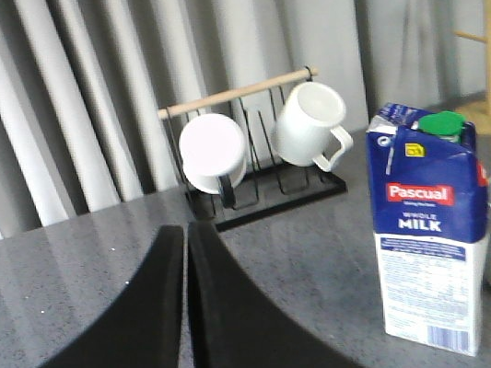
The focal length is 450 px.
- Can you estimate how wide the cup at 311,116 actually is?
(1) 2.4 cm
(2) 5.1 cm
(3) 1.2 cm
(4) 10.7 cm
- 4
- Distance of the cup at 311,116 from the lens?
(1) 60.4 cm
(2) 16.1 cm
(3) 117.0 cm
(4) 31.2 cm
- 1
